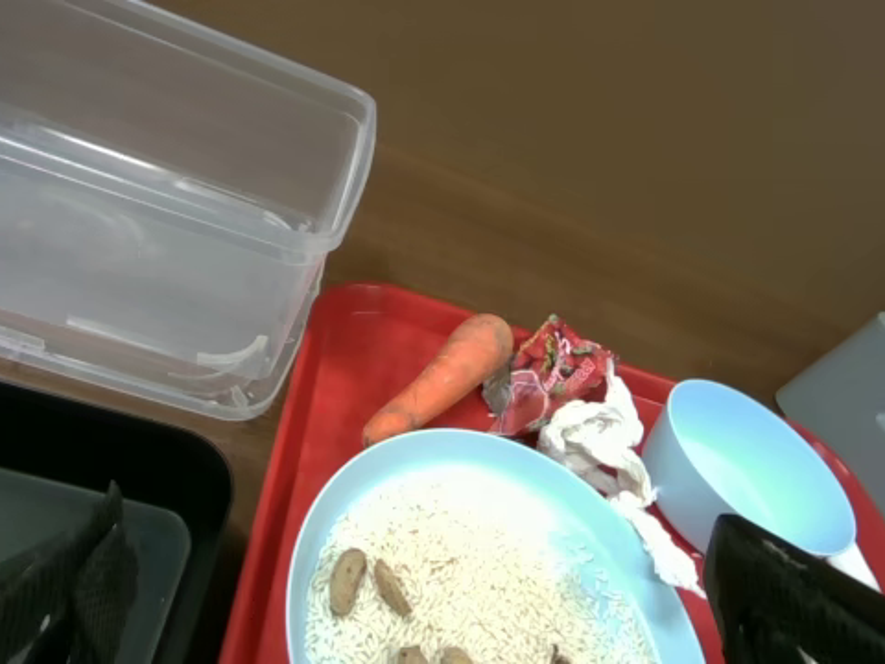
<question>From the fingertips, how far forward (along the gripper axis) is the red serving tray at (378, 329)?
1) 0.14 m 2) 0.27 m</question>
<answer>2)</answer>
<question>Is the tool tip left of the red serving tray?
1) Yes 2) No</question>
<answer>2)</answer>
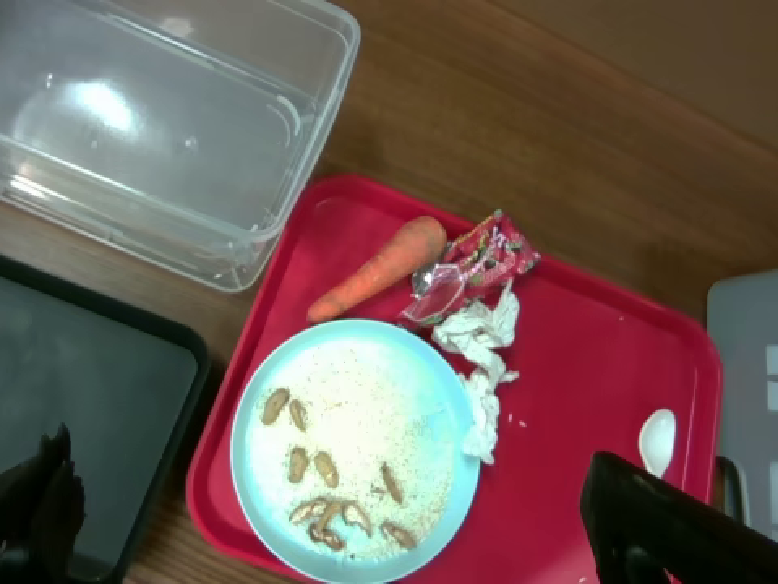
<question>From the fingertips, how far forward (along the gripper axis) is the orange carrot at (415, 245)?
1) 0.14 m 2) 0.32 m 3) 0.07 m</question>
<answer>2)</answer>
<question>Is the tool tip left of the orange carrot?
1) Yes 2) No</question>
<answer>1)</answer>
